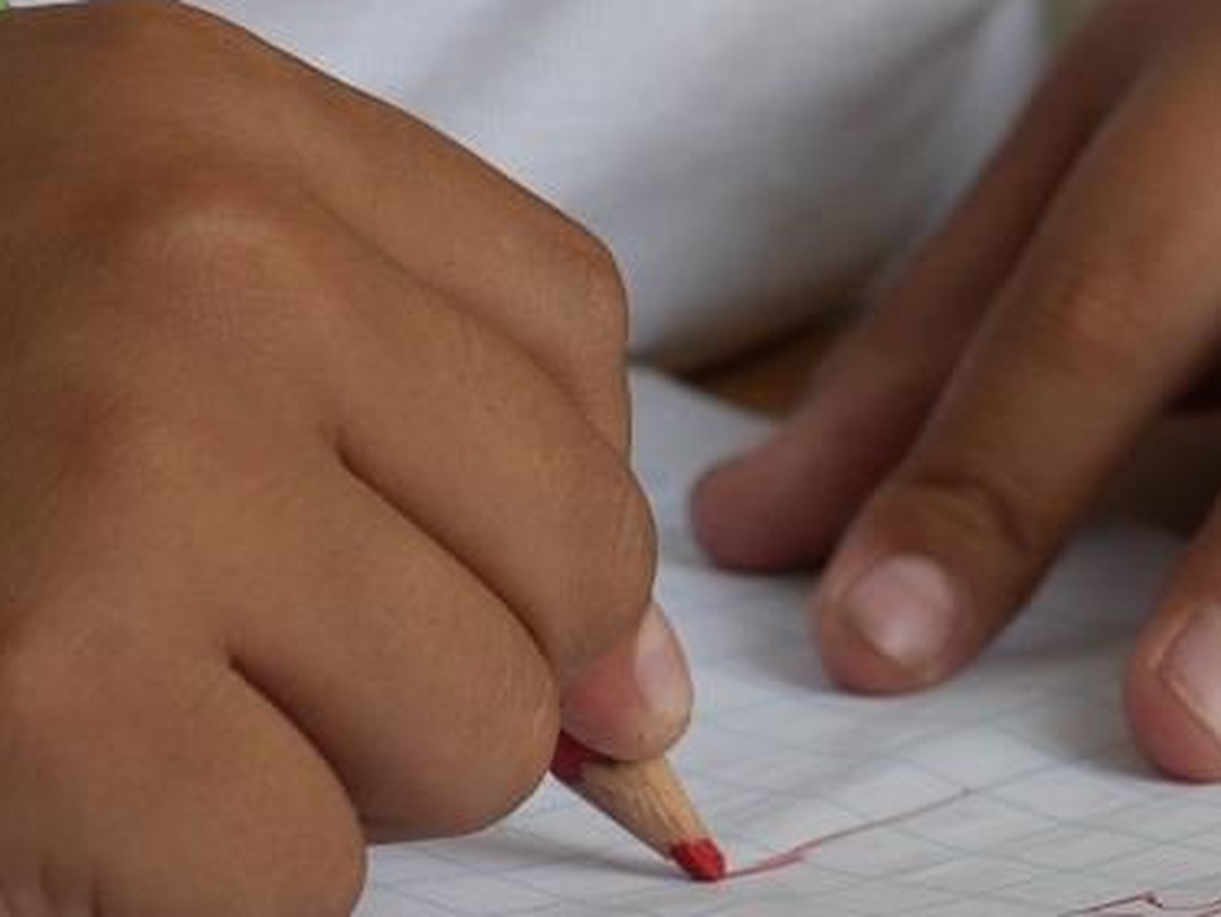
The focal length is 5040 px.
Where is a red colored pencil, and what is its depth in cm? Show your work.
Location: (643, 804)
Endpoints: (561, 745), (721, 862)
Apparent span = sqrt((721 - 561)**2 + (862 - 745)**2) = 198 px
Real span ~ 2.2 cm
Distance from the camera = focal length * real span / apparent span = 5040 * 2.2 / 198 = 56.0 cm
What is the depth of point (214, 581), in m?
0.498
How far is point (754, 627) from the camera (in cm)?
64.7
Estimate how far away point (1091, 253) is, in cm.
65.6
